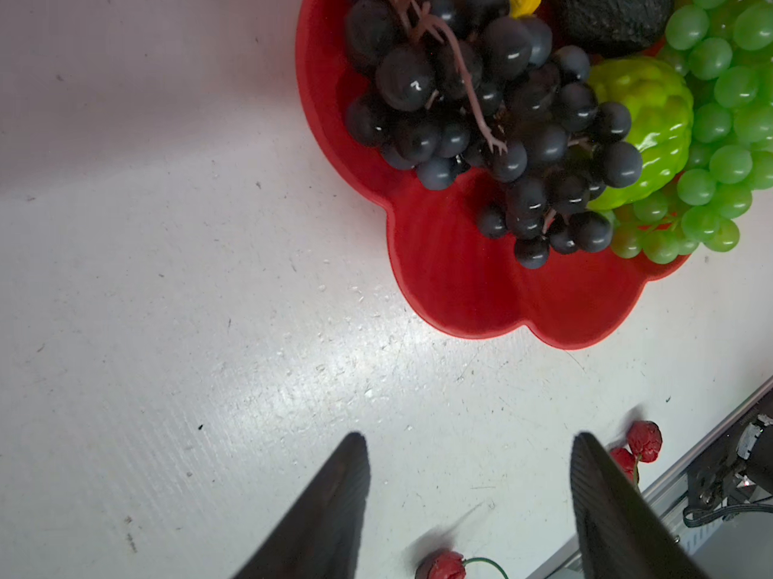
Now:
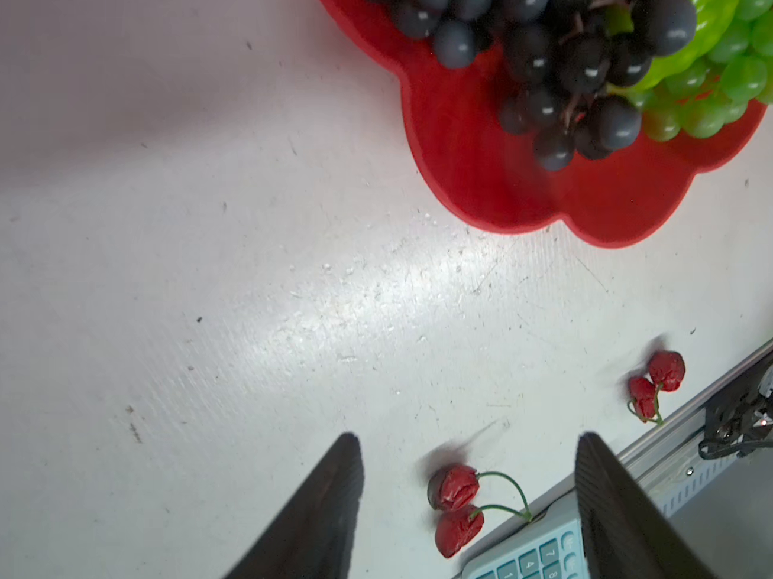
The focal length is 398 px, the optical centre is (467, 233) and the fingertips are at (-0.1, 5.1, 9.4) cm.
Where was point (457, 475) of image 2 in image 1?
[444, 563]
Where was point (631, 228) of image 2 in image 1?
[592, 329]
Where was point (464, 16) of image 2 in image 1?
[444, 154]
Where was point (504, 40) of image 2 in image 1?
[479, 174]
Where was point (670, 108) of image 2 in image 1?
[634, 231]
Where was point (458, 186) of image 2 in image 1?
[434, 298]
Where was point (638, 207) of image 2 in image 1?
[597, 311]
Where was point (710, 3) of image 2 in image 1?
[657, 145]
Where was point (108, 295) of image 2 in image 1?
[118, 411]
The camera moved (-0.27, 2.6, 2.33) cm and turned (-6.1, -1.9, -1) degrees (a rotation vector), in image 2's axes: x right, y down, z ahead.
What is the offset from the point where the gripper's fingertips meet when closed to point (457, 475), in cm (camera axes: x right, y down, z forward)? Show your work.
Same point in image 1: (444, 563)
Lens distortion: small, but non-square pixels can throw off triangulation
Depth: about 24.0 cm
Right of the camera: about -0.6 cm
Down from the camera: about 13.7 cm
Offset = (right, down, depth) - fingertips = (-0.6, 13.7, 24.0) - (-0.1, 5.1, 9.4) = (-0.5, 8.6, 14.6) cm
Between the fingers? no
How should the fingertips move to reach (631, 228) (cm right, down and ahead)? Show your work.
Same point in image 1: (592, 329)
Lens distortion: small, but non-square pixels can throw off triangulation
Depth: about 19.7 cm
Right of the camera = (x - centre x) * depth / focal length = (631 - 467) * 19.7 / 398 = 8.1 cm
Down from the camera = (y - centre y) * depth / focal length = (228 - 233) * 19.7 / 398 = -0.2 cm
Offset = (right, down, depth) - fingertips = (8.1, -0.2, 19.7) - (-0.1, 5.1, 9.4) = (8.2, -5.3, 10.3) cm
Between the fingers? no
